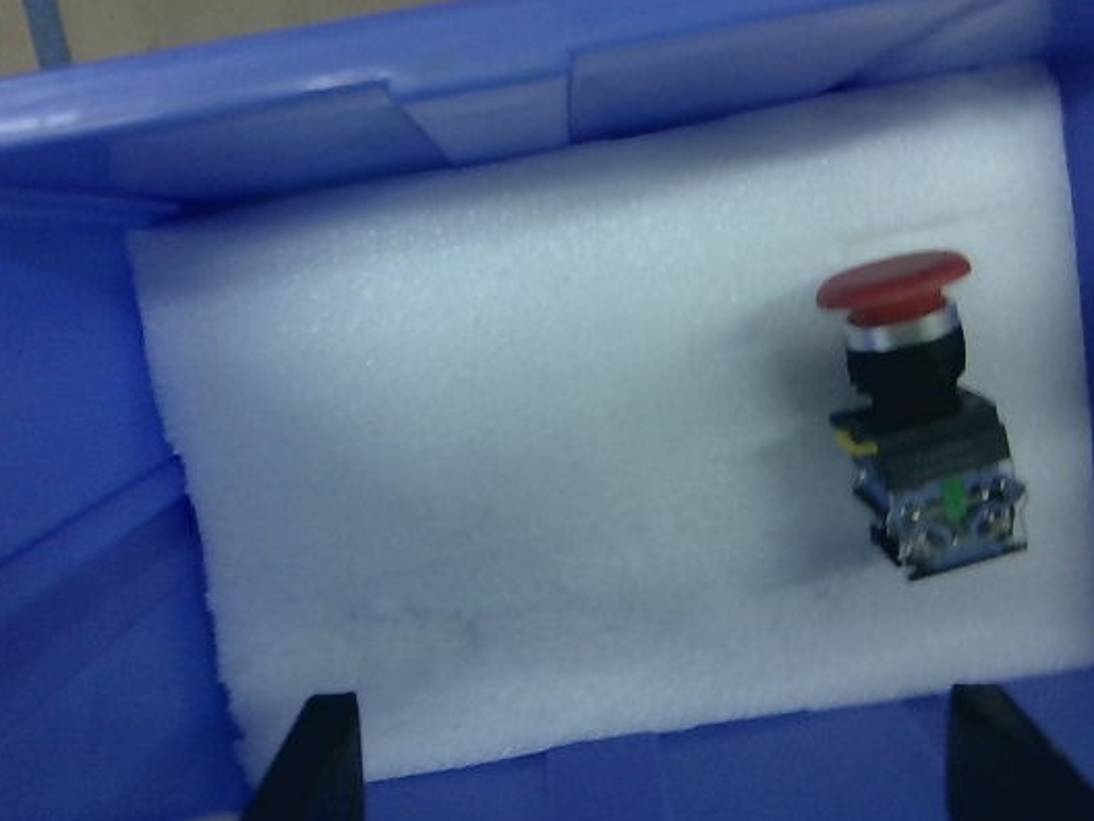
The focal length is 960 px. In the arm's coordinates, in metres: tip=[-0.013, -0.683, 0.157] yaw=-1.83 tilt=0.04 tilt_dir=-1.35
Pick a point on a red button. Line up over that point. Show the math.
Red button: at (885, 291)
Going straight down, the gripper lands at: (602, 528)
Error right in the picture ≈ 0.069 m
Error up in the picture ≈ 0.068 m
Picture right, in the arm's axes = (cos(yaw), sin(yaw)) = (cos(-1.83), sin(-1.83)) = (-0.256, -0.967)
Picture up, in the arm's axes = (-sin(yaw), cos(yaw)) = (0.967, -0.256)
Move = error right × picture right + error up × picture up = 0.069 × (-0.256, -0.967) + 0.068 × (0.967, -0.256) = (0.048, -0.084) m
Goal = tip + move = (-0.013, -0.683) + (0.048, -0.084) = (0.035, -0.767) m
Distance to move = √(0.048² + (-0.084)²) = 0.097 m
Already lined up (within 0.02 m)? 0.097 ≥ 0.02, so no
